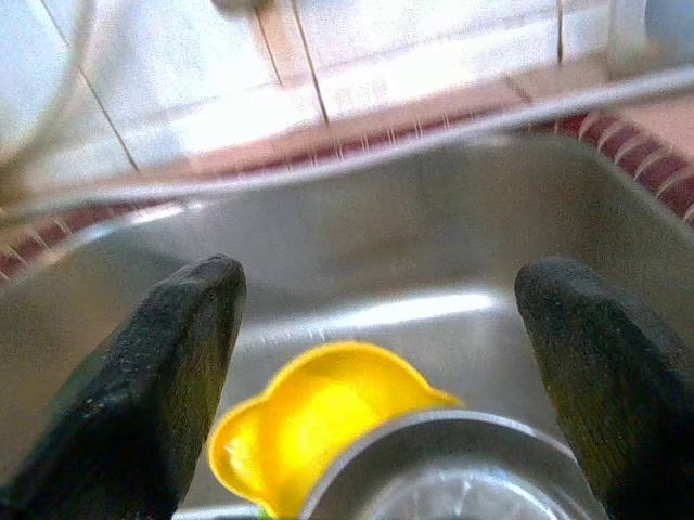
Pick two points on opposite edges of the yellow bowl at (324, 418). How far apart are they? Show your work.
Physical size ≈ 11.6 cm
Edge pixels: (223, 487), (407, 362)
Apparent size = sqrt((407 - 223)^2 + (487 - 362)^2) = 222 px
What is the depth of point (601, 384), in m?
0.069
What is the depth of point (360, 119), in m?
0.349
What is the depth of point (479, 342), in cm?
31.9
